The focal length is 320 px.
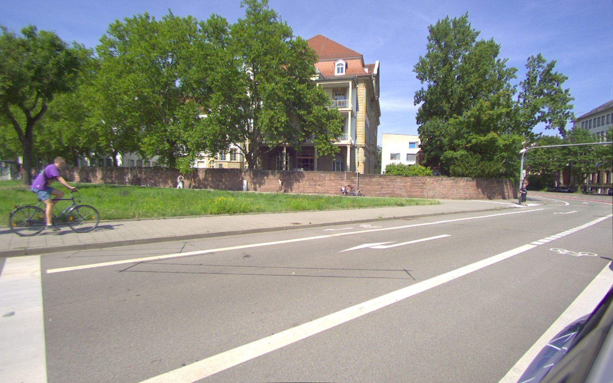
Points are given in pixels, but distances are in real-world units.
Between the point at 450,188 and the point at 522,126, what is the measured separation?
12.0 m

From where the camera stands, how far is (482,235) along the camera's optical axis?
9.99 metres

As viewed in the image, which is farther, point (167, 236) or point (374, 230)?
point (374, 230)

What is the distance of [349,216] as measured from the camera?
1367 cm

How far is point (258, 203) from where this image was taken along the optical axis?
54.8 ft

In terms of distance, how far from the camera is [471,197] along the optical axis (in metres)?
33.7

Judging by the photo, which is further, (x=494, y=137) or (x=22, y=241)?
(x=494, y=137)

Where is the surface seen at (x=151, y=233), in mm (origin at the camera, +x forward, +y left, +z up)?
(8486, 4033, -1186)

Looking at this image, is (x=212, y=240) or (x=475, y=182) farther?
(x=475, y=182)

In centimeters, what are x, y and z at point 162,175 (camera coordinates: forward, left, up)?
(3853, 1706, 142)

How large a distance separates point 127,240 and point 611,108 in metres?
104

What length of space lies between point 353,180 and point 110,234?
25653 millimetres

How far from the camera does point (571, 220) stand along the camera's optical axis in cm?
1503

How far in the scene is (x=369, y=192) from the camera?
31699 millimetres

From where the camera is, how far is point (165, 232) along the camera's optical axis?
28.7ft

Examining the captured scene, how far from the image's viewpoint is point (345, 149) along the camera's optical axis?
1743 inches

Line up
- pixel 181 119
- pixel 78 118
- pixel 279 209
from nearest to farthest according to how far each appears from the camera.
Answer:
pixel 279 209, pixel 181 119, pixel 78 118

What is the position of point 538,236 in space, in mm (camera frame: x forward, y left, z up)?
(9847, -7342, -1467)

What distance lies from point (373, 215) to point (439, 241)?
6.12 metres

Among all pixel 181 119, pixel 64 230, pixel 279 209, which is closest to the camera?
pixel 64 230

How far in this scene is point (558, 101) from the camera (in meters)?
31.0

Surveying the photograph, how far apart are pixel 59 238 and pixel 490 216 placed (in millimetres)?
18234

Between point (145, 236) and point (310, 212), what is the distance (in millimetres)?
7803
